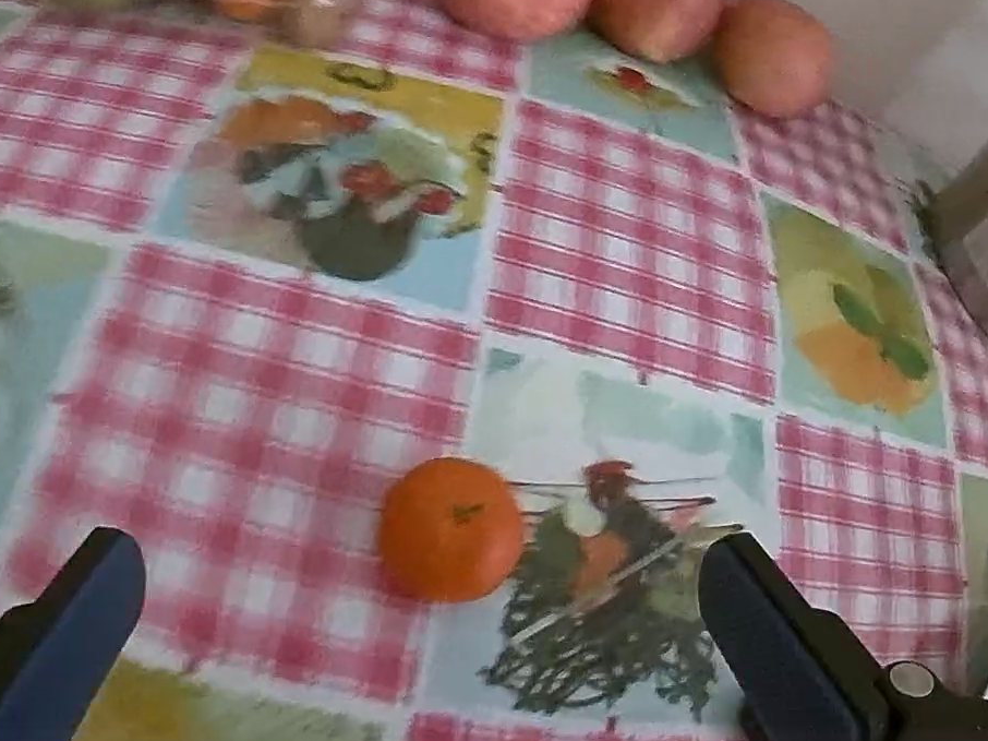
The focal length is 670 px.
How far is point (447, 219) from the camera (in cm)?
24.2
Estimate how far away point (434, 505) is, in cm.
16.2
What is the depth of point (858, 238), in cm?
29.3
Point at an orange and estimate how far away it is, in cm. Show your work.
Position in the image: (449, 516)
Edges: (378, 529), (525, 529)
Size in the image = 525 - 378 = 147 px
Physical size ~ 3.8 cm
Distance from the camera = focal length * physical size / size in the image = 670 * 3.8 / 147 = 17.3 cm
